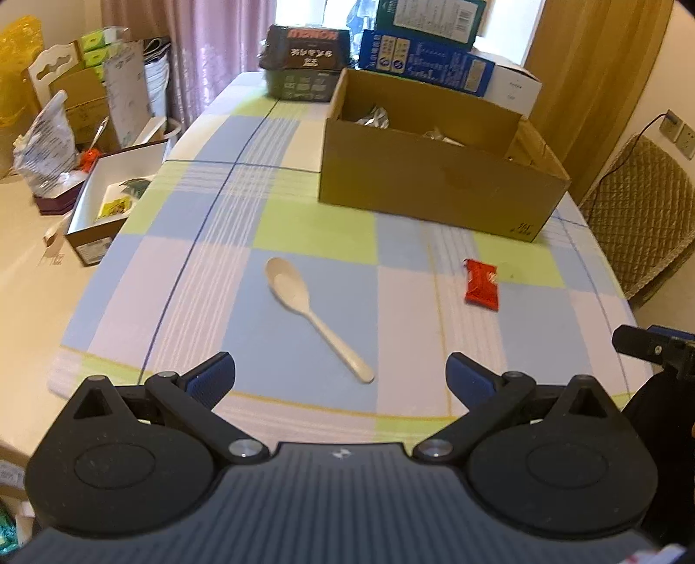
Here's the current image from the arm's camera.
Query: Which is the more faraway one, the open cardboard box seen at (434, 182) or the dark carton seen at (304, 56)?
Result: Looks like the dark carton.
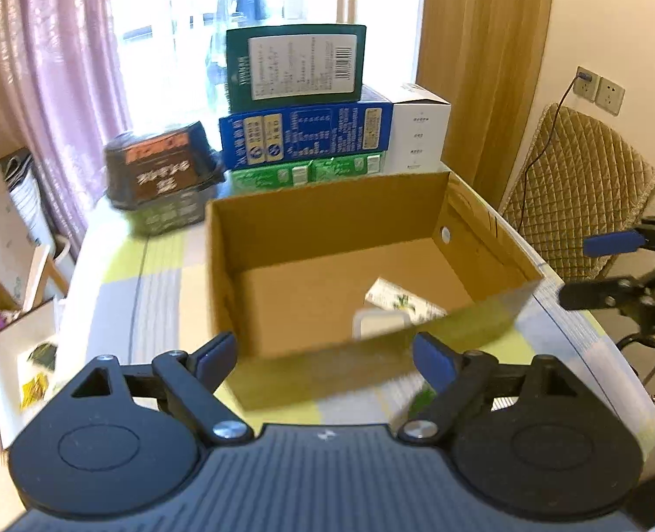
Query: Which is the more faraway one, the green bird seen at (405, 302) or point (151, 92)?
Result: Looks like point (151, 92).
